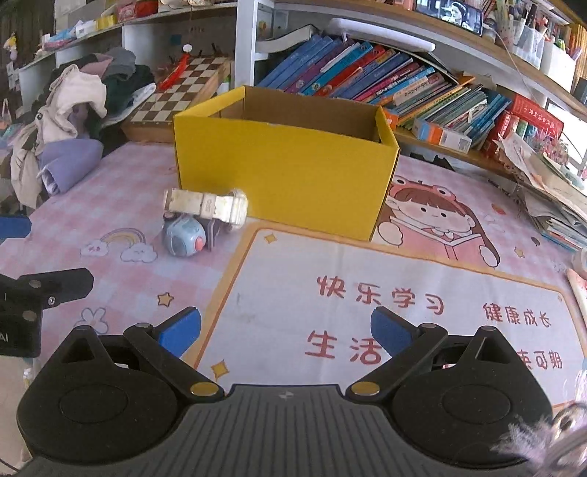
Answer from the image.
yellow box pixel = (286, 165)
